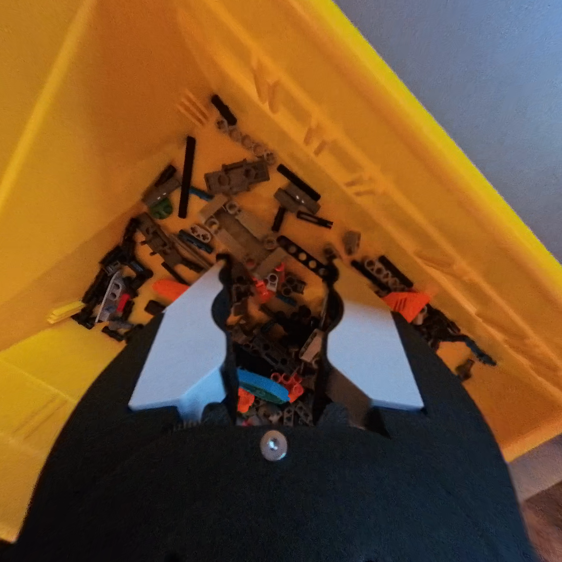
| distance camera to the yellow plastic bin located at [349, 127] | 0.069 m |
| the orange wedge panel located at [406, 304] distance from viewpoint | 0.154 m |
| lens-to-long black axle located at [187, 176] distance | 0.139 m |
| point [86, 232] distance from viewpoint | 0.120 m |
